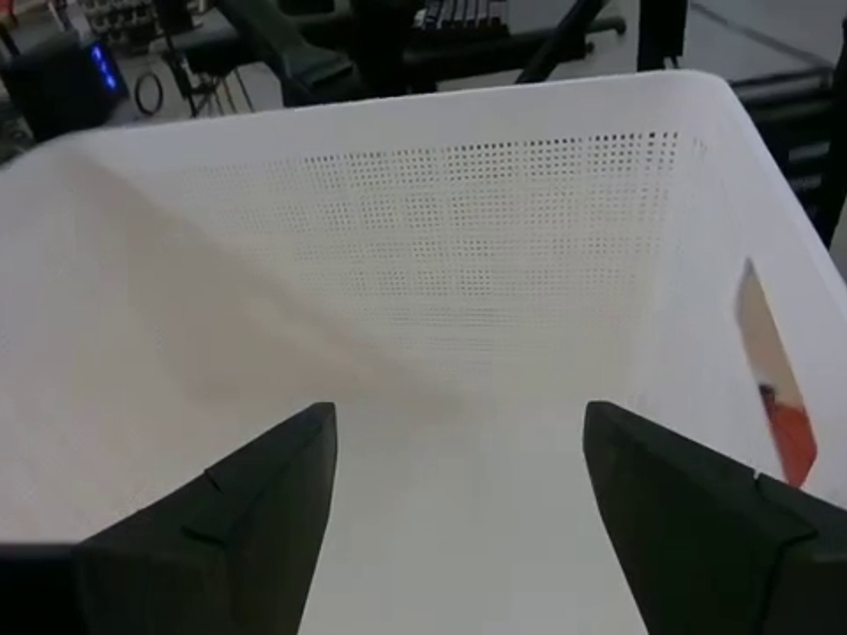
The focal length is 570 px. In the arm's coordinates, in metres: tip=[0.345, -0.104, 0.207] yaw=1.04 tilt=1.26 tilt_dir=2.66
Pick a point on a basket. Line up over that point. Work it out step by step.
Basket: pixel (456, 261)
Spot straight below the gripper: below the image
Gap right in the image ≈ -0.002 m
Gap up in the image ≈ 0.209 m
Image right, in the arm's axes = (cos(yaw), sin(yaw)) = (cos(1.04), sin(1.04)) = (0.506, 0.862)
Image up, in the arm's axes = (-sin(yaw), cos(yaw)) = (-0.862, 0.506)
Move = gap right · image right + gap up · image up = -0.002 · (0.506, 0.862) + 0.209 · (-0.862, 0.506) = (-0.181, 0.104) m
Goal = tip + move = (0.345, -0.104) + (-0.181, 0.104) = (0.164, 0.000) m
Distance to move = √((-0.181)² + 0.104²) = 0.209 m
Lined up to begin with (within 0.02 m)? 0.209 ≥ 0.02, so no
